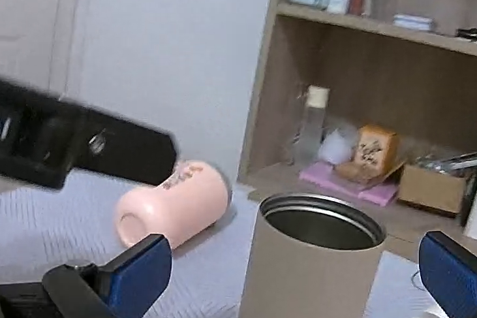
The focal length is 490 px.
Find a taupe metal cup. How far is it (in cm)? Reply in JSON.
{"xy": [315, 257], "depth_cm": 24.2}
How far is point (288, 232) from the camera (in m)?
0.286
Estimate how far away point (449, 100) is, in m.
0.968
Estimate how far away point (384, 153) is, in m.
0.943
